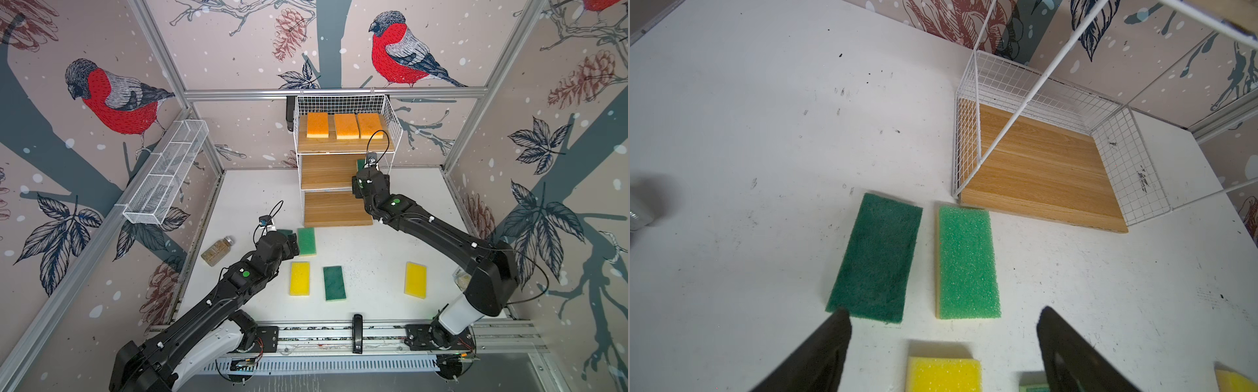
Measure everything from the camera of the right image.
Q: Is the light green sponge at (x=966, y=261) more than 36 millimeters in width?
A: Yes.
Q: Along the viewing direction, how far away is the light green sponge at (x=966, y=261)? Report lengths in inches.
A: About 9.9 inches.
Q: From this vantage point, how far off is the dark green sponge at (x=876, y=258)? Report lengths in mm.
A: About 223 millimeters.
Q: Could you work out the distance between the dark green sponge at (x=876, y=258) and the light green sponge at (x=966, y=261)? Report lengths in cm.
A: About 9.8 centimeters.
